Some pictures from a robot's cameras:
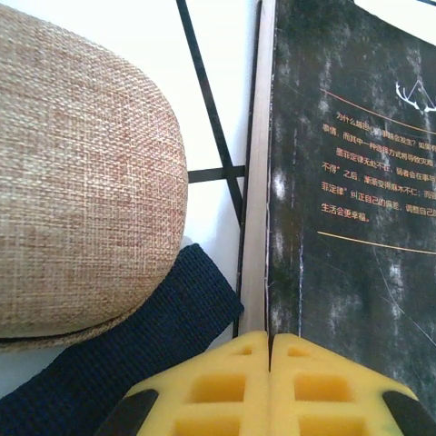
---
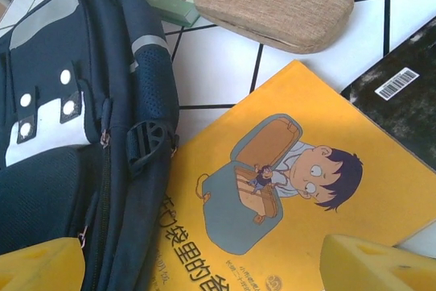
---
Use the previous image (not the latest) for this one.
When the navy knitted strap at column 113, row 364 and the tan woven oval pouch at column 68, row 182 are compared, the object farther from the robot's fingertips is the tan woven oval pouch.
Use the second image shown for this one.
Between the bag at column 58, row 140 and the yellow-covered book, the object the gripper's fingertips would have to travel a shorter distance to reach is the yellow-covered book.
